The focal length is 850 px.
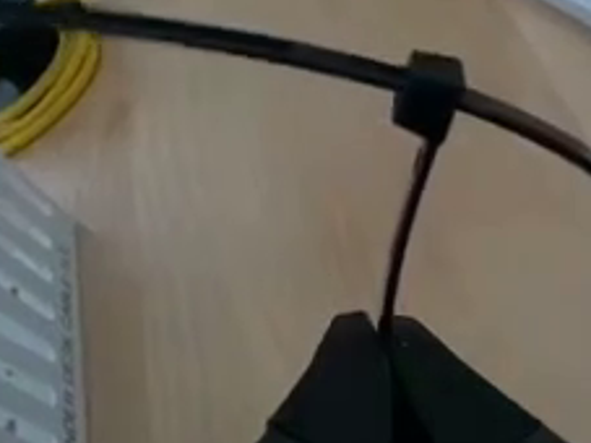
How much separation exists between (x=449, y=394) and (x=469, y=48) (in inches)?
6.96

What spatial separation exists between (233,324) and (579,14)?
0.125 meters

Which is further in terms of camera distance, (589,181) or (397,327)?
(589,181)

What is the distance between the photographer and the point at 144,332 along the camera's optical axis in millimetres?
241

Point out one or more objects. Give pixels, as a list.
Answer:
- yellow wire spool (19, 84)
- ziptie (587, 165)

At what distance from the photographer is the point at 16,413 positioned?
0.677 ft

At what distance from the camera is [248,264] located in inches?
9.31

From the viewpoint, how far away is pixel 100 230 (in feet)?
0.912

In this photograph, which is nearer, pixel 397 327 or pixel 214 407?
pixel 397 327

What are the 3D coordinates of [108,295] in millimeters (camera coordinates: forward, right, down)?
(258, -57, 22)

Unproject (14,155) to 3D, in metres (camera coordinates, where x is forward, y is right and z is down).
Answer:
(0.331, -0.110, -0.026)

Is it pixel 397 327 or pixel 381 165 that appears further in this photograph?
pixel 381 165

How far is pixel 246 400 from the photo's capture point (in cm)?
21.0

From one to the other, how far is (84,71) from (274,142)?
0.366ft

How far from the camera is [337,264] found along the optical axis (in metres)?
0.220

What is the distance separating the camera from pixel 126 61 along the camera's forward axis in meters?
0.329

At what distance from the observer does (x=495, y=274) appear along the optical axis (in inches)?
7.68

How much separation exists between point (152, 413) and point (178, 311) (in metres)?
0.030
